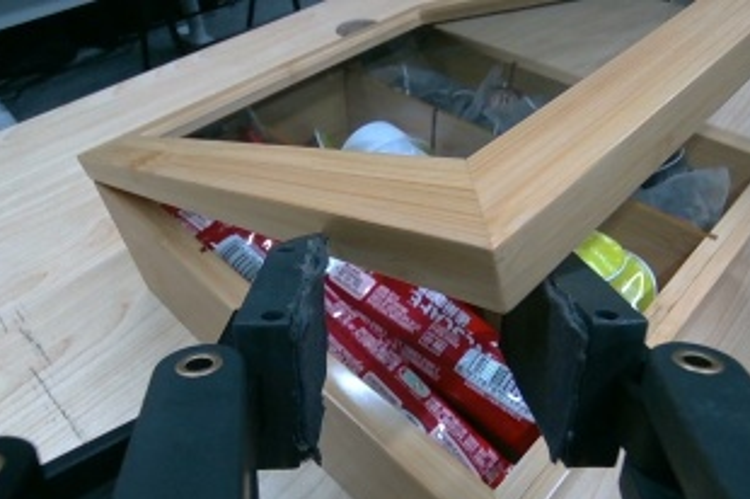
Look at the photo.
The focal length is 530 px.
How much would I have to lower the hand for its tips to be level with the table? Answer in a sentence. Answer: The drop is 5.4 inches.
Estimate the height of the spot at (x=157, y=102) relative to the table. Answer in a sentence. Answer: It's 0.0 inches up.
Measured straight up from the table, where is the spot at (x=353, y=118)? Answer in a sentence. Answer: Its height is 2.0 inches.
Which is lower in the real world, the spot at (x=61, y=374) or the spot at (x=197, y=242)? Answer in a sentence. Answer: It's the spot at (x=61, y=374).
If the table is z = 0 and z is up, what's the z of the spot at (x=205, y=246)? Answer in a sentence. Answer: It's 2.9 inches up.
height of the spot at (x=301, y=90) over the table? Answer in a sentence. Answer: It's 2.9 inches up.
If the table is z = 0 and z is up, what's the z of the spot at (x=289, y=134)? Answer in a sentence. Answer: Its height is 2.3 inches.
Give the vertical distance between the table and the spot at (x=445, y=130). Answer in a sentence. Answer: Its height is 2.7 inches.
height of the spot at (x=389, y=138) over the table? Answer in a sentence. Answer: Its height is 2.4 inches.
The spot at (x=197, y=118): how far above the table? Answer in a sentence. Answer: Its height is 3.2 inches.
